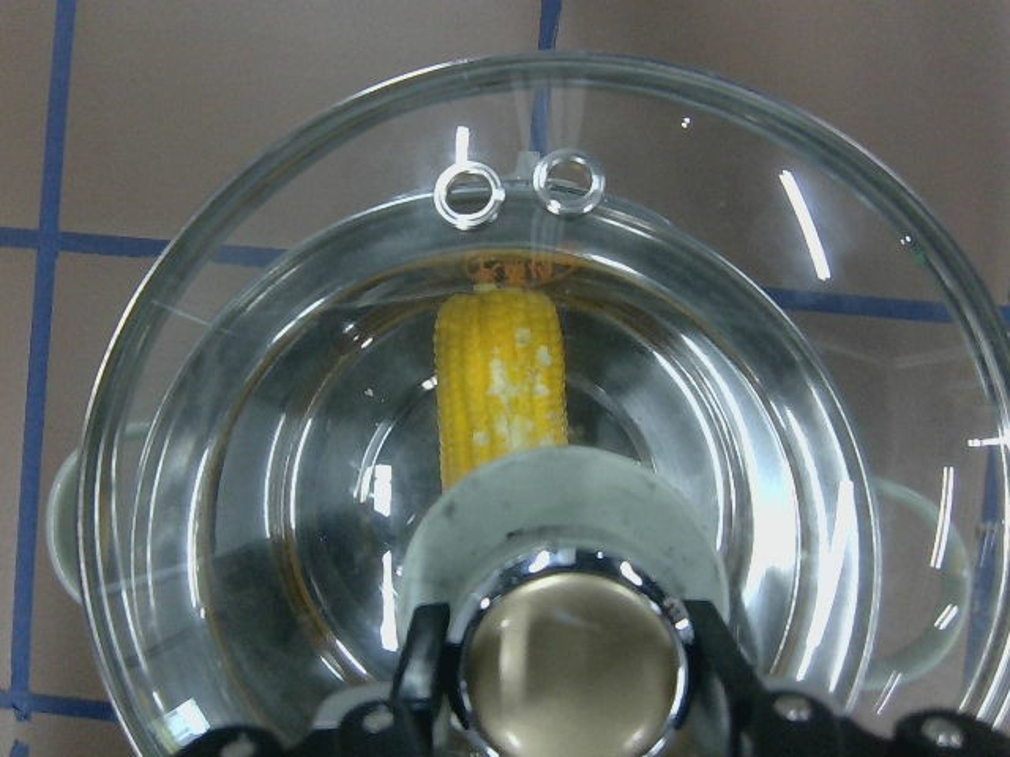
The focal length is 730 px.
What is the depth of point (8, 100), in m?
0.364
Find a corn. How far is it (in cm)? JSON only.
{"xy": [502, 387], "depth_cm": 27.0}
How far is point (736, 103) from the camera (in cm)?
18.1
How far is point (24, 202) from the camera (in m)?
0.365
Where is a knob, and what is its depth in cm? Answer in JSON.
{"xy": [572, 653], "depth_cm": 12.8}
